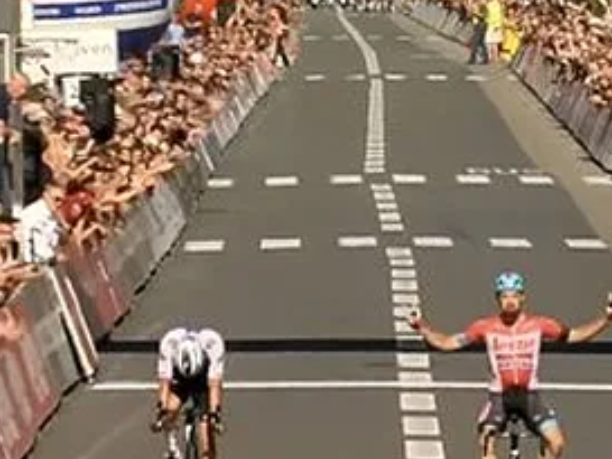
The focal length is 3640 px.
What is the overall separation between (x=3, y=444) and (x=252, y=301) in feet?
46.2

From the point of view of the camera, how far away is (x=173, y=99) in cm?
5323

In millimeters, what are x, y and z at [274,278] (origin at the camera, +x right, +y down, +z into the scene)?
(-358, 563, 41589)

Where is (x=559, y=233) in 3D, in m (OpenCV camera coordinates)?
(3.36, 0.06, 48.24)

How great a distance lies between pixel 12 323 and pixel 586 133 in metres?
40.8

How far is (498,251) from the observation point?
45312 millimetres

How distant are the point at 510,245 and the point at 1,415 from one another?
854 inches

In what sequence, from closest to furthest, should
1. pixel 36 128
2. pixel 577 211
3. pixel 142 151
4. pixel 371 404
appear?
1. pixel 371 404
2. pixel 36 128
3. pixel 142 151
4. pixel 577 211

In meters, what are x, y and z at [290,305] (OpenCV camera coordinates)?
(-0.17, 0.80, 38.48)

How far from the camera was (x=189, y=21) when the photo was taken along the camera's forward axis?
73.7 m

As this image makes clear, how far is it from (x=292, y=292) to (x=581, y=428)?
11827 millimetres

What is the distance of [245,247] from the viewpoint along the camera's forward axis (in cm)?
4599

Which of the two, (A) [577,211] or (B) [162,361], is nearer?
(B) [162,361]

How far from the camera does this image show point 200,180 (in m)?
55.5

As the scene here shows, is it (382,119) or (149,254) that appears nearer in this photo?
(149,254)

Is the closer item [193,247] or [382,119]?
[193,247]

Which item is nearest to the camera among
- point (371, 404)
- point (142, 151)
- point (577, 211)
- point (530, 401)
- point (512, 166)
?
point (530, 401)

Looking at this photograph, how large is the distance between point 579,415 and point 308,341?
226 inches

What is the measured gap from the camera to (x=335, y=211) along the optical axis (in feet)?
170

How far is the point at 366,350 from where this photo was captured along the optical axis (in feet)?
112

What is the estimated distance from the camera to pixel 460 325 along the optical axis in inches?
1422

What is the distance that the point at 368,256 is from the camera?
44.6 meters

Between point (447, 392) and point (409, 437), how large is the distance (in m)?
3.21
